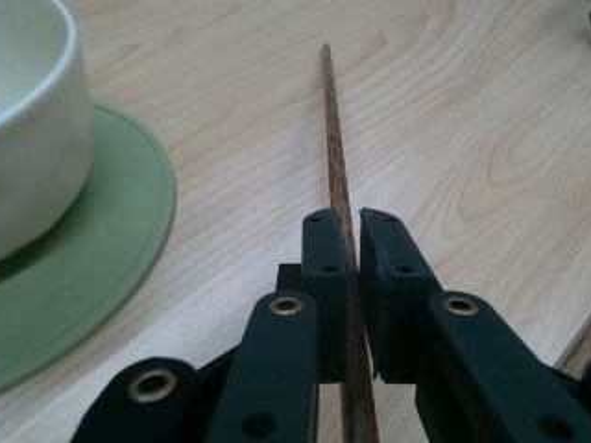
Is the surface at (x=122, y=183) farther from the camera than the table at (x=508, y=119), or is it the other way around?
table at (x=508, y=119)

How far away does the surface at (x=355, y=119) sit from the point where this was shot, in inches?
8.7

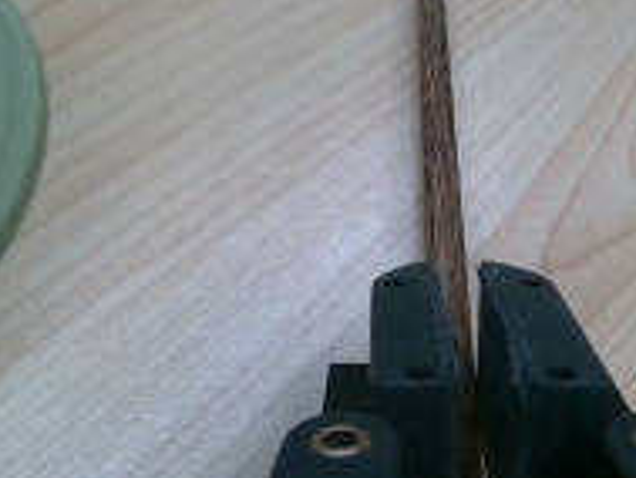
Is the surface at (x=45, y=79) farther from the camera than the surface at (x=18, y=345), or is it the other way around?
surface at (x=45, y=79)

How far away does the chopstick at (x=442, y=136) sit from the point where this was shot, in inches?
5.9

